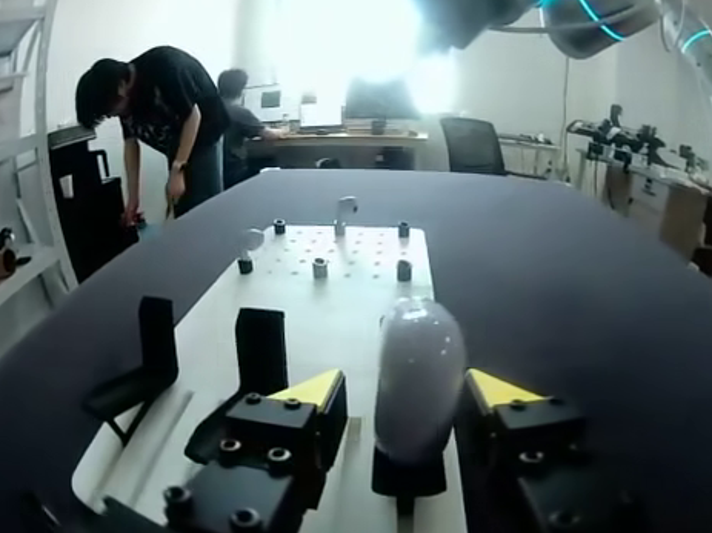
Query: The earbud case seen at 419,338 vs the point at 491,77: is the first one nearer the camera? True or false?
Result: true
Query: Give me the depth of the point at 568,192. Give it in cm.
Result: Its depth is about 50.5 cm.
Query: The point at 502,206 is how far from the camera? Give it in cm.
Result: The camera is 40.2 cm from the point at 502,206.
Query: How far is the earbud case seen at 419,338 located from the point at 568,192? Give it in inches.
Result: Just about 23.3 in.
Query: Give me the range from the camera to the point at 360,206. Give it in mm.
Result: Around 410 mm.
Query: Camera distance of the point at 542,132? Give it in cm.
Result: Around 233.3 cm.
